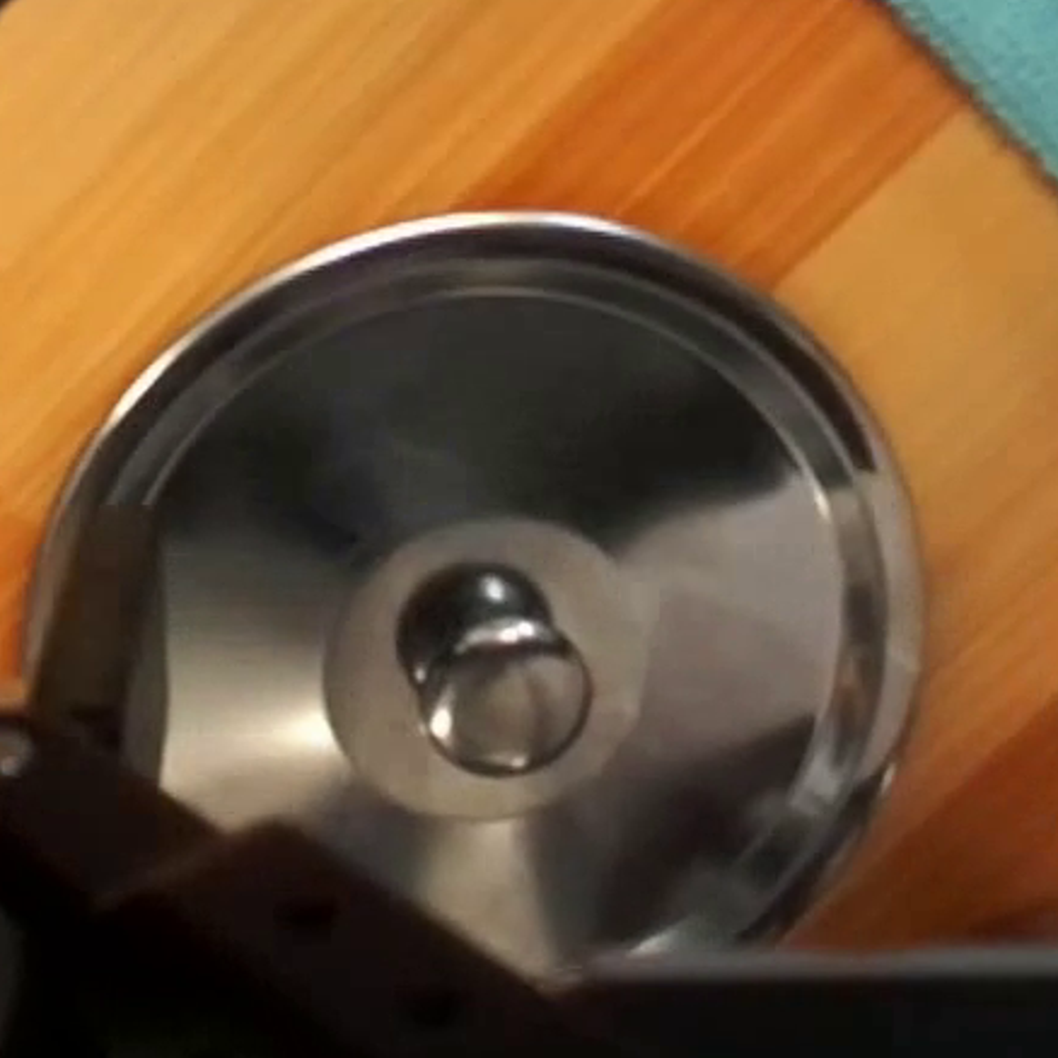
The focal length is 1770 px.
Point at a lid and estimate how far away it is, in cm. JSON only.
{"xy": [665, 445], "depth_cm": 18.7}
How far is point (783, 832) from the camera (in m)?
0.199
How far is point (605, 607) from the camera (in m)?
0.190
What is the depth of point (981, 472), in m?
0.197
